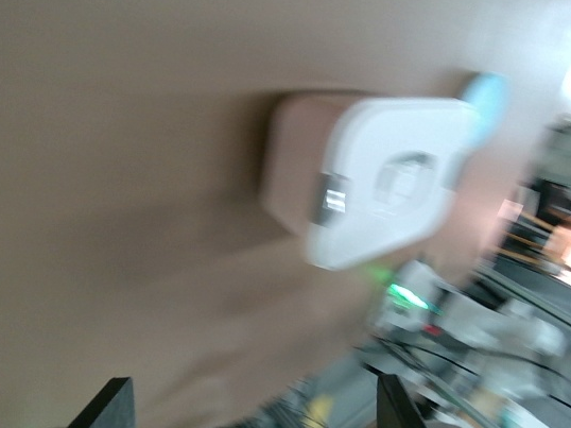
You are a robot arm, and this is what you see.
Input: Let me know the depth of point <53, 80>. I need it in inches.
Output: 15.5 in.
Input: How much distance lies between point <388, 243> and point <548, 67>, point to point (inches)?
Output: 35.8 in.
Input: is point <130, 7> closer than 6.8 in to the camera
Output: No.
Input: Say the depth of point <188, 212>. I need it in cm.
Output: 56.9 cm.
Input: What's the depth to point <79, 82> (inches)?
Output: 16.1 in.
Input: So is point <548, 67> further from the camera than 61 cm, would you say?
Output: Yes.
